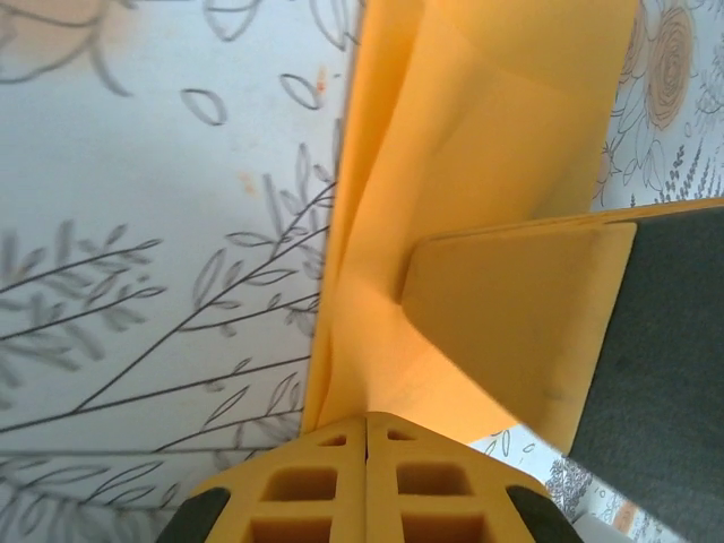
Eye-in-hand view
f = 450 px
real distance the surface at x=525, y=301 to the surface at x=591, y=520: 0.18 metres.
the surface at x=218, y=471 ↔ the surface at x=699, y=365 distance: 0.07 metres.
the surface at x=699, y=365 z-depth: 0.06 metres.
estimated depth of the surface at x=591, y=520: 0.20 metres.
